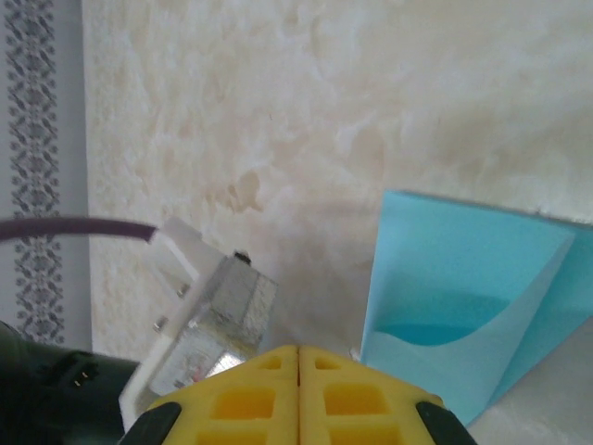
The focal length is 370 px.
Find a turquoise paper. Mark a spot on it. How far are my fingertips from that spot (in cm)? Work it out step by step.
Where the fingertips would meet: at (299, 364), depth ≈ 9.3 cm
Turquoise paper: at (480, 289), depth ≈ 13.2 cm
Forward = object depth - fingertip depth = 13.2 - 9.3 = 3.9 cm
Right of the fingertips ≈ 6.6 cm
Down from the fingertips ≈ -1.2 cm
Distance = sqrt(forward^2 + right^2 + down^2) = sqrt(3.9^2 + 6.6^2 + (-1.2)^2) = 7.8 cm
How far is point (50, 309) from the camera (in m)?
0.661
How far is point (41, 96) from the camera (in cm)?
63.9
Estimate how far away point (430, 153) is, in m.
0.145
